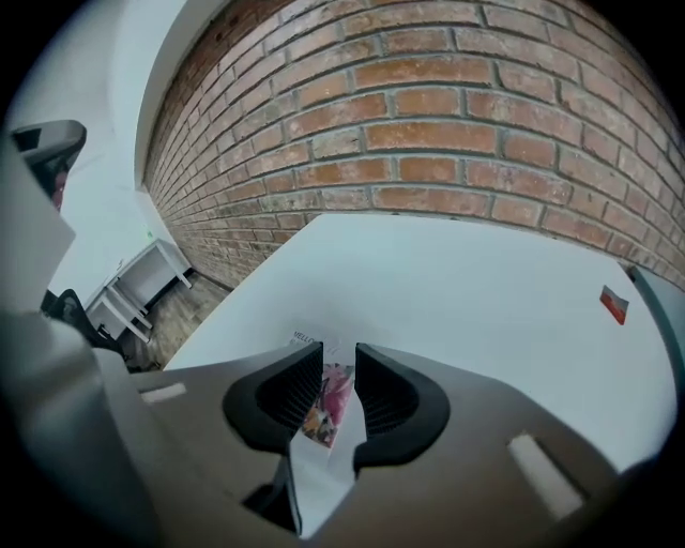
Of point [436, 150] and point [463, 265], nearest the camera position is point [463, 265].
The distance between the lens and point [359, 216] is 13.3 inches.
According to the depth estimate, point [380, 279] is 7.5 inches from the camera.
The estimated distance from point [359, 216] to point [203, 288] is 77.5 inches.
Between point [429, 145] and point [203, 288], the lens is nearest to point [429, 145].
